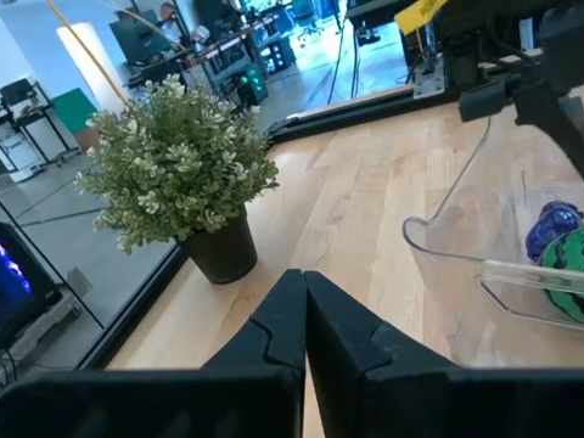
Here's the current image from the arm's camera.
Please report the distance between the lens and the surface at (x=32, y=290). 2174 mm
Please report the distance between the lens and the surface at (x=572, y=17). 204 mm
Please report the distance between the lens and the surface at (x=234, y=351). 64 mm
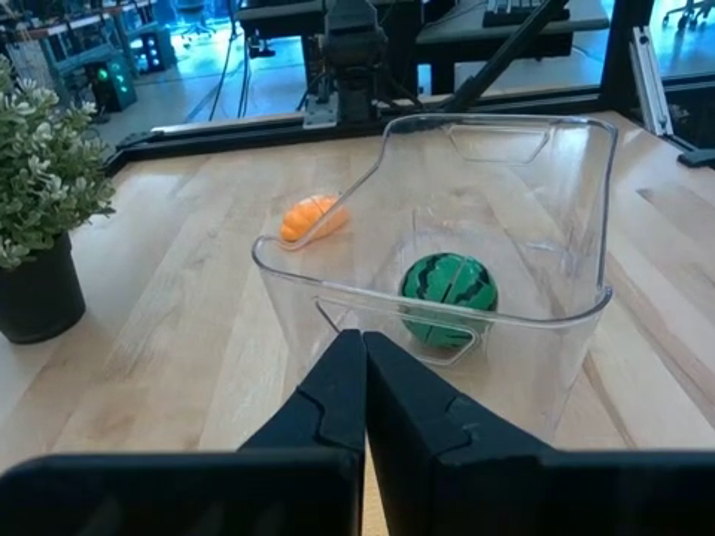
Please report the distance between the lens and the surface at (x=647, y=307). 350 mm
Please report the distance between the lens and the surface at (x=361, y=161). 640 mm
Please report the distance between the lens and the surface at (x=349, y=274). 419 mm
